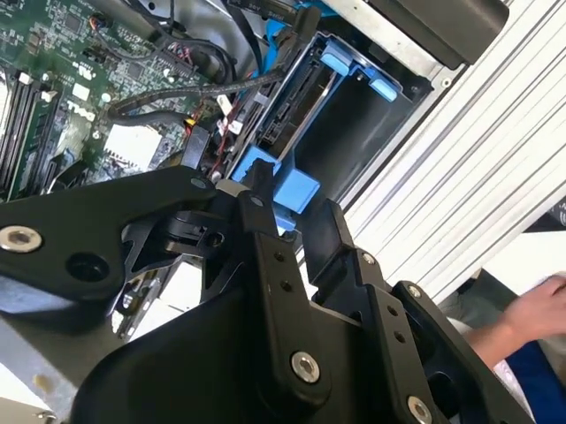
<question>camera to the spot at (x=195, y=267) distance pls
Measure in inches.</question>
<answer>9.8 in.</answer>
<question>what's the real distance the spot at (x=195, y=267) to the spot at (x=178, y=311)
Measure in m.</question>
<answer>0.048 m.</answer>
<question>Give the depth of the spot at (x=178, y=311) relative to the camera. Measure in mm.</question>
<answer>271 mm.</answer>
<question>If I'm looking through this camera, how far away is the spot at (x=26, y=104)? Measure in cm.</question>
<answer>31.6 cm.</answer>
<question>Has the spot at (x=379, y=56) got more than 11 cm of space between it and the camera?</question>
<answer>Yes.</answer>
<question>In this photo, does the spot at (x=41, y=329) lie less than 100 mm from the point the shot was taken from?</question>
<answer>Yes.</answer>
